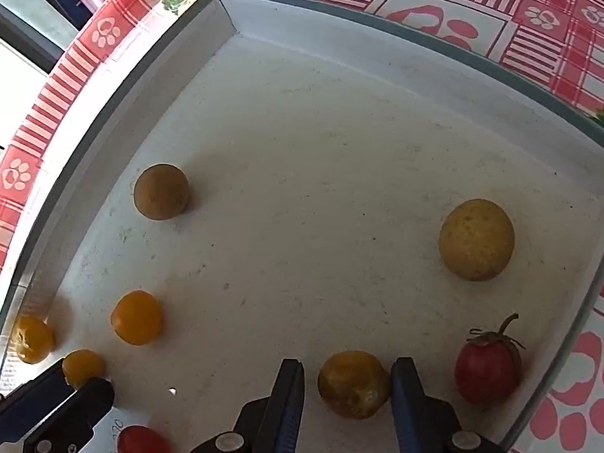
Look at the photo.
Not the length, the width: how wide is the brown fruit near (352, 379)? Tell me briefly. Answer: 2.2 cm, roughly.
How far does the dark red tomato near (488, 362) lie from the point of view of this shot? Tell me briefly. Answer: Around 10.6 cm.
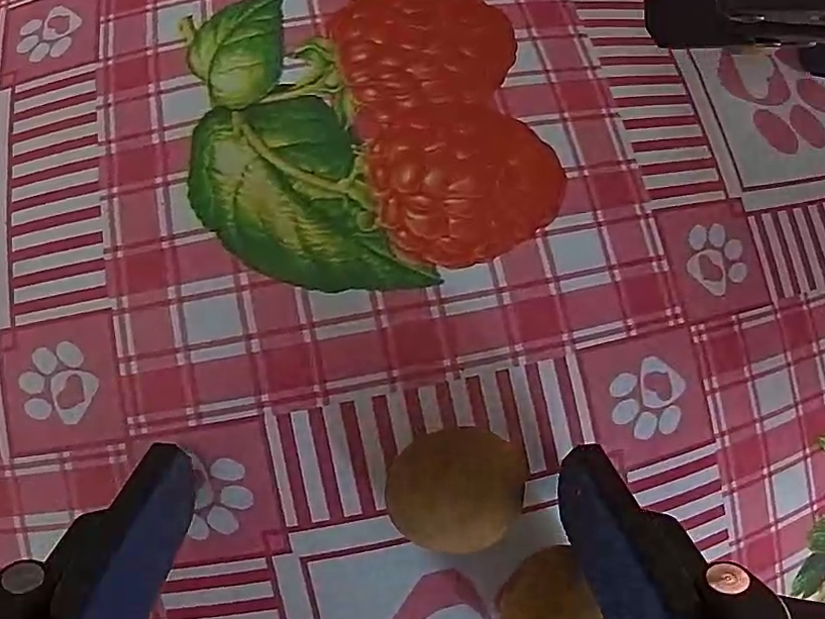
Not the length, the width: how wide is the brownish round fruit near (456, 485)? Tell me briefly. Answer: 2.5 cm, roughly.
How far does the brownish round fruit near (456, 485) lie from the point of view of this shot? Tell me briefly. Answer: Around 10.4 cm.
